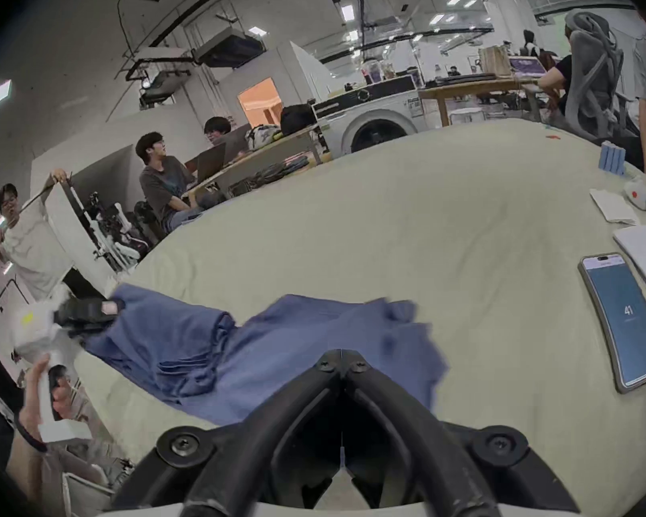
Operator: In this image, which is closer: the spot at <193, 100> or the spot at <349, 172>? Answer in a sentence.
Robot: The spot at <349, 172> sits closer.
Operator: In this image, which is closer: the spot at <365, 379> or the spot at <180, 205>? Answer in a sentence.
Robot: The spot at <365, 379> sits closer.
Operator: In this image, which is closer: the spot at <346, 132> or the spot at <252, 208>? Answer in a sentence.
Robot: The spot at <252, 208> sits closer.
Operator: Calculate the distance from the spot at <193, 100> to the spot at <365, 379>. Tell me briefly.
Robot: approx 698.9 cm
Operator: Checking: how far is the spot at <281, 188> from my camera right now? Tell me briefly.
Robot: About 88.2 cm.
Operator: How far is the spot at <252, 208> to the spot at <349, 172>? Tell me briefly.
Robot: Around 37.2 cm, point to point.
